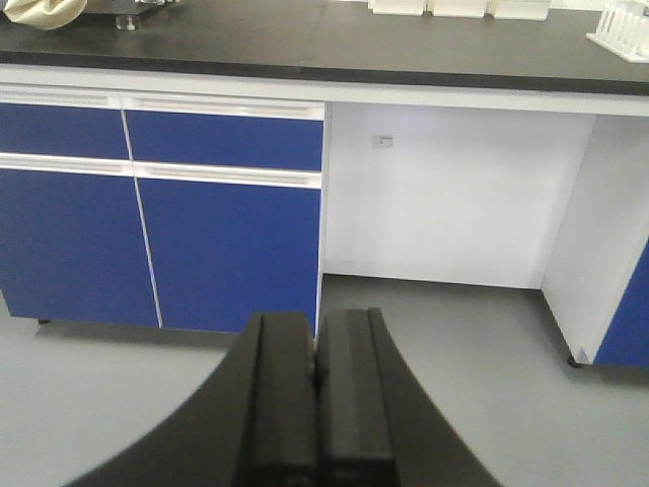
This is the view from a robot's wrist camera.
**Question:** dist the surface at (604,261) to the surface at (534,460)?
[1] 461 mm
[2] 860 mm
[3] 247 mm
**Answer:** [1]

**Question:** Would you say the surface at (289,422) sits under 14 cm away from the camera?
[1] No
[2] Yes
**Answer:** [2]

